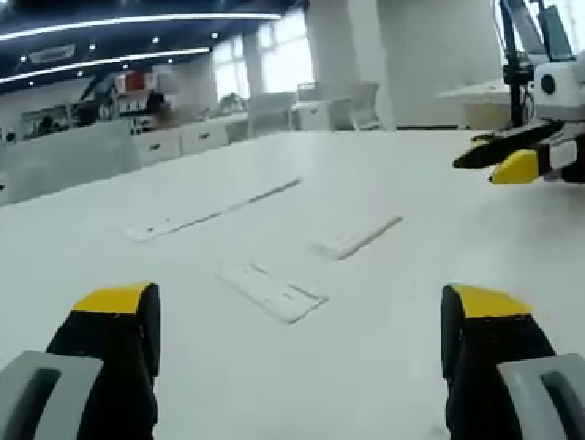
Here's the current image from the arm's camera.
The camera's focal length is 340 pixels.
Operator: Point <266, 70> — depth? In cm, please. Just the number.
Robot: 549.5
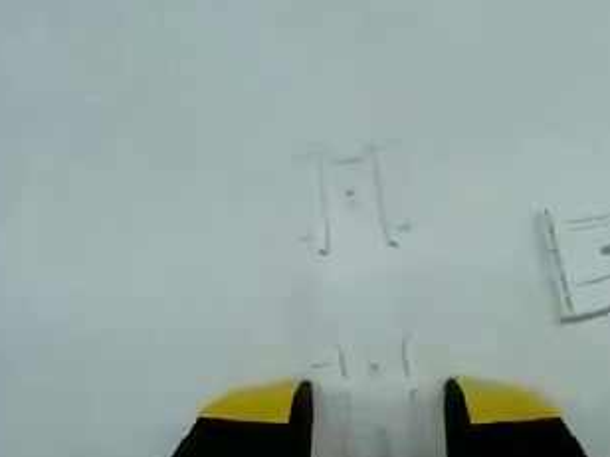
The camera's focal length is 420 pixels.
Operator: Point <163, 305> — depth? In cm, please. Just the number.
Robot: 14.2
